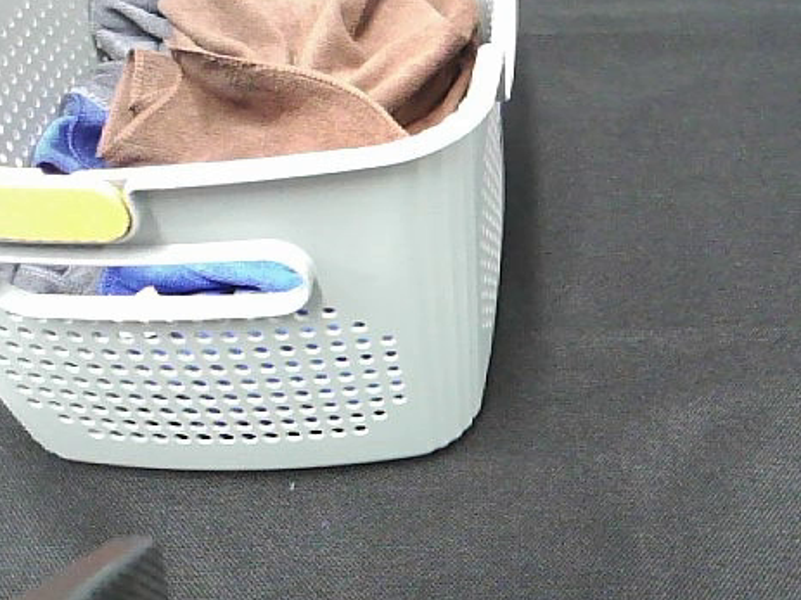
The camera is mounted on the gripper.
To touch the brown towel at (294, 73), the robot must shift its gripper 10.2 cm to the left, 6.0 cm up and 36.1 cm forward.
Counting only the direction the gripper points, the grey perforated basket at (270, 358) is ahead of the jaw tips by 22.7 cm.
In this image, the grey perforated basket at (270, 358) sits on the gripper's left.
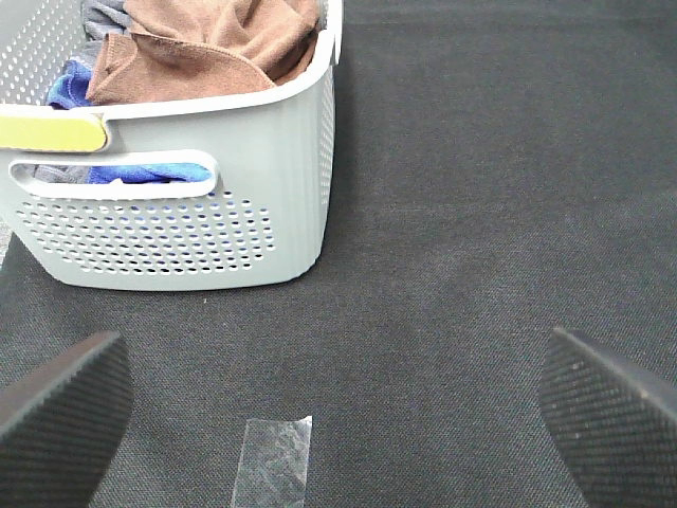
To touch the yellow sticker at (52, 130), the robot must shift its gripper 14.5 cm to the left, 2.4 cm up and 17.4 cm forward.
